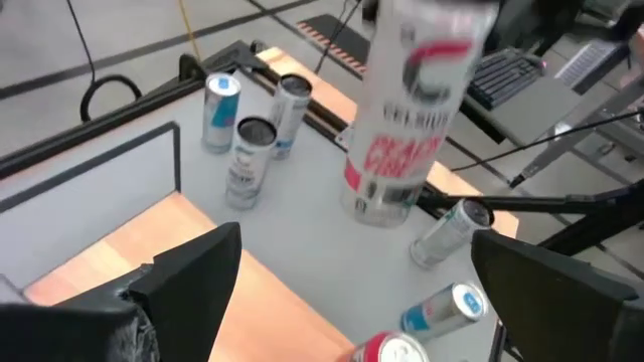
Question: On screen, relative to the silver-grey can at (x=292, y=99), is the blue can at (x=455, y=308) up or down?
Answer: Down

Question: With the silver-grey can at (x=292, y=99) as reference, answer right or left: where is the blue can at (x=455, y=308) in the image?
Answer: Right

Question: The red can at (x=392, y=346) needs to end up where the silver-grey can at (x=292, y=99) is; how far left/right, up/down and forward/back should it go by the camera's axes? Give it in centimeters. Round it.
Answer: Left by 12 centimetres, up by 29 centimetres, forward by 21 centimetres

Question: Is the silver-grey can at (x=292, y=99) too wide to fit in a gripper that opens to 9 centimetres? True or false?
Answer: False

